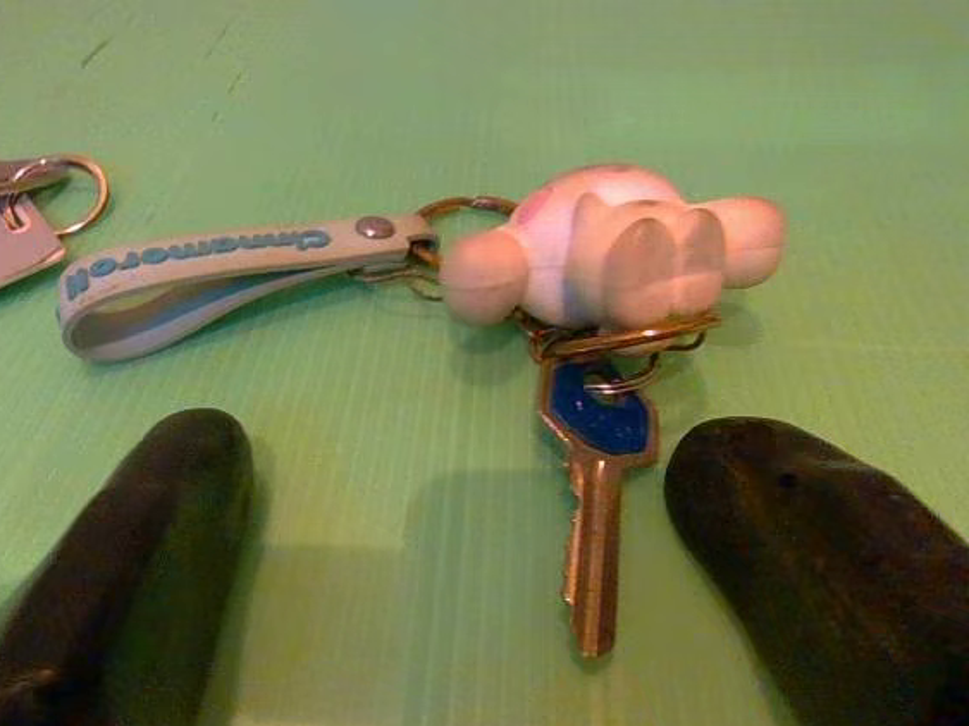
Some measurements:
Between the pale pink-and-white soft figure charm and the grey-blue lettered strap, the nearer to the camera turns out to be the pale pink-and-white soft figure charm.
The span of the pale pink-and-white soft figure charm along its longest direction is 53mm.
